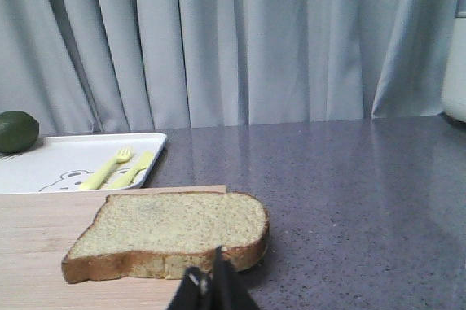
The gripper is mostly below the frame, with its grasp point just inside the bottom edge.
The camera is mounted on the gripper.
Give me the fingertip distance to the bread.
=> 185 millimetres.
